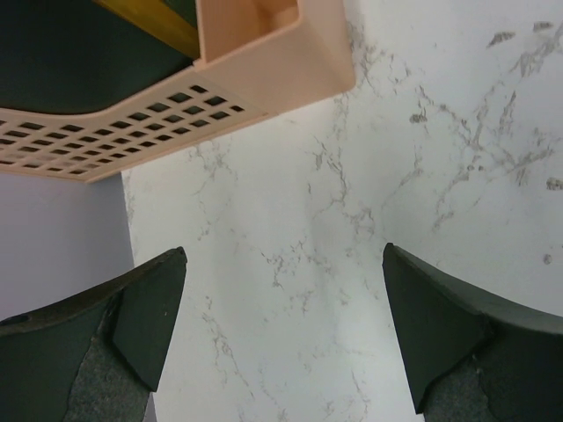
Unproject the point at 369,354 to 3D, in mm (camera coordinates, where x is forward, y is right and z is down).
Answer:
(230, 55, 96)

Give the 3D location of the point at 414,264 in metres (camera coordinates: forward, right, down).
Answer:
(0.117, 0.044, 0.018)

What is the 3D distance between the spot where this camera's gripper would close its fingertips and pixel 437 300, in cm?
7.0

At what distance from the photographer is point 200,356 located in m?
0.30

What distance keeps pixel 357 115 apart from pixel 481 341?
0.19 metres

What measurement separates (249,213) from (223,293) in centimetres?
7.2

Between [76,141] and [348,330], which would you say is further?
[76,141]

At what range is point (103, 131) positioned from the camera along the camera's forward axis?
0.872 feet

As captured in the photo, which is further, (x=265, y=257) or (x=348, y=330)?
(x=265, y=257)

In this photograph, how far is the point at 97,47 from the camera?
17.5 cm

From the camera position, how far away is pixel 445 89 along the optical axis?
215 mm

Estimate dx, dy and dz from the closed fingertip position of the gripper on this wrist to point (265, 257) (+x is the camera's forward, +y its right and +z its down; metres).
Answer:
(0.124, -0.015, 0.017)

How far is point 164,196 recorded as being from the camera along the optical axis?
0.33 metres

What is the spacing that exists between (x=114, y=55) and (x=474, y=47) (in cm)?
20.9

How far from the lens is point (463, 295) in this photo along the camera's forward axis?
0.294ft

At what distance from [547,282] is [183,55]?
238 mm

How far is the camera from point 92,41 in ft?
0.56

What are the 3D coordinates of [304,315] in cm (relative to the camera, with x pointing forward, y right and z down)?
(25.5, 1.4, 7.6)

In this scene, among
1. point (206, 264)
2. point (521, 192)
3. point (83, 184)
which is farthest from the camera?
point (83, 184)

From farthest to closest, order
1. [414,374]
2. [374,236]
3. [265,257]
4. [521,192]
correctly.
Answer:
[265,257] > [374,236] > [521,192] > [414,374]

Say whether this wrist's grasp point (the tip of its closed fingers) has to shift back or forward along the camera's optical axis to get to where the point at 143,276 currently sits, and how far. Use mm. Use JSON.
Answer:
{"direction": "back", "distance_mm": 42}

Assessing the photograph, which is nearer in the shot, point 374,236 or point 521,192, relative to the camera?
point 521,192

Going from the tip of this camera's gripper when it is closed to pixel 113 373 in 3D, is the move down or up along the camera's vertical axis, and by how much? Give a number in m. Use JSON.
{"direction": "down", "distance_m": 0.023}

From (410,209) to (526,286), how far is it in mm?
76

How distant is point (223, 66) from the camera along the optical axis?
0.19m

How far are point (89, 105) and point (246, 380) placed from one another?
0.23 metres

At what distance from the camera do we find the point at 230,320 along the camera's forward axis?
287mm
